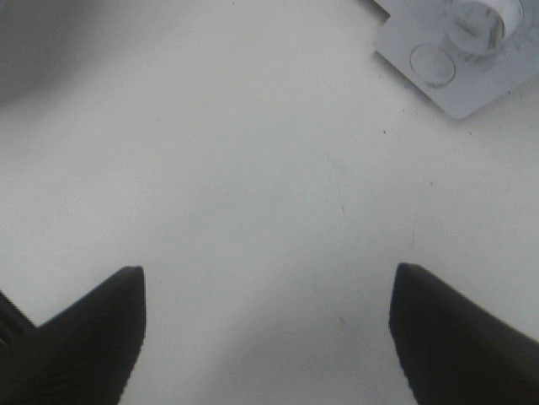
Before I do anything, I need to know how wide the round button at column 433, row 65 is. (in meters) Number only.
0.036
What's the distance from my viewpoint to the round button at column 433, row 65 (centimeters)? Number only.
31.2
